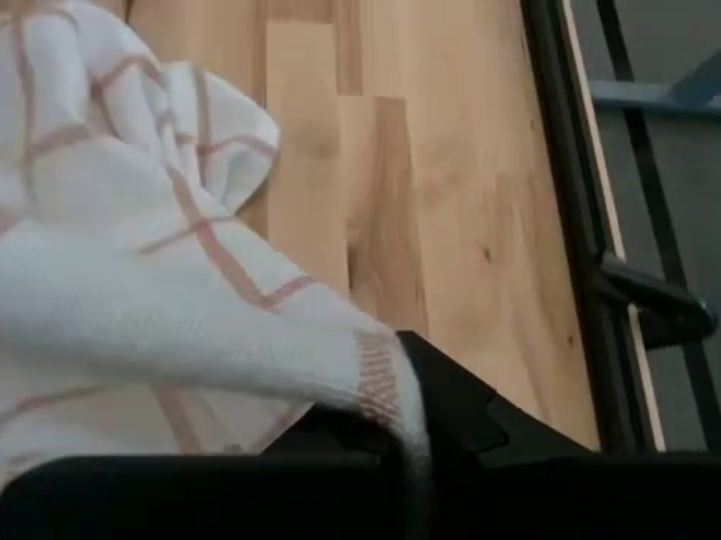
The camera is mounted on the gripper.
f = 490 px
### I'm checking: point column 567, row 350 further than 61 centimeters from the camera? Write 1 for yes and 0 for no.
0

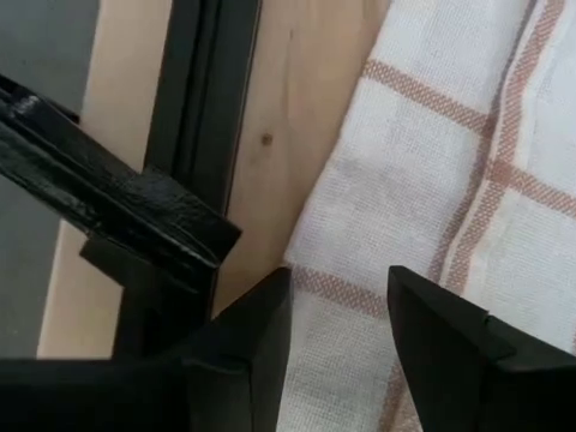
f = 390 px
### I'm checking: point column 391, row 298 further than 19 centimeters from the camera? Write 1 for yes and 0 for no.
0

